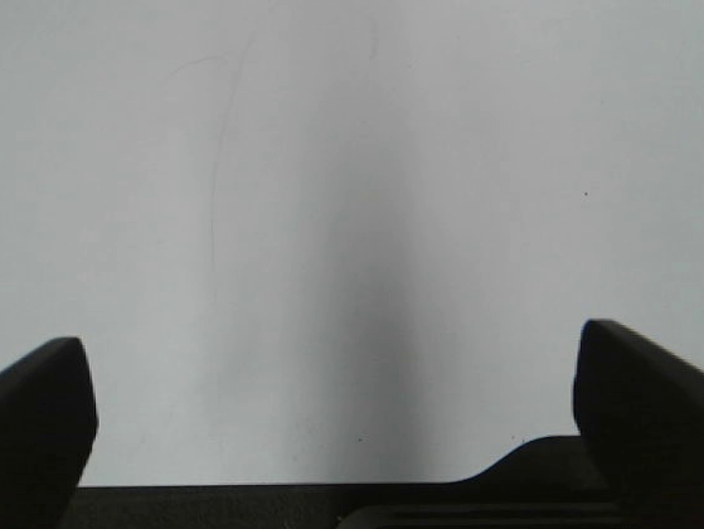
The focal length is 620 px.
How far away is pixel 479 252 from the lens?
344mm

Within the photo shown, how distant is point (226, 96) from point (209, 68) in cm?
1.8

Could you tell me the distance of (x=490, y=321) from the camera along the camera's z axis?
0.341m

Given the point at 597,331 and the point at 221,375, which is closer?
the point at 597,331

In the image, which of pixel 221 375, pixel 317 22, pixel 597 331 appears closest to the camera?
pixel 597 331

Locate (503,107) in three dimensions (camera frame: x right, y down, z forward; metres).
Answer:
(0.086, -0.090, 0.354)

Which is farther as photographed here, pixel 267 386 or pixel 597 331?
pixel 267 386

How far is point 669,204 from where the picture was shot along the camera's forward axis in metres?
0.358

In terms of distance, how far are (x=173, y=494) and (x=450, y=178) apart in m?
0.220

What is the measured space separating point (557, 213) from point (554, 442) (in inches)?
4.85

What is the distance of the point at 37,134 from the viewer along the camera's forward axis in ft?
1.063

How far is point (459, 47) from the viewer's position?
355 mm

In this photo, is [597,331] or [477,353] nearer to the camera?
[597,331]

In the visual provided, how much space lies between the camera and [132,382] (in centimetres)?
31.6

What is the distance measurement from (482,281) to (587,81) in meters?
0.133

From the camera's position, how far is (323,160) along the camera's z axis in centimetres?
34.0

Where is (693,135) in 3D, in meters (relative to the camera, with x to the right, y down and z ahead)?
(0.197, -0.075, 0.364)

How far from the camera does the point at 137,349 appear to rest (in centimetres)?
31.8

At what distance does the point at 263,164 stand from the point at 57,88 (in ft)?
0.383

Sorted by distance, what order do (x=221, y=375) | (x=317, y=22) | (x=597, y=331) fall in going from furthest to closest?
(x=317, y=22), (x=221, y=375), (x=597, y=331)

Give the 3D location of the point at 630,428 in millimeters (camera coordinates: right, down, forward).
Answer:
(46, 27, 106)

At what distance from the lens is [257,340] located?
1.068 ft

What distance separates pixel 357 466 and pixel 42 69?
26.7 cm
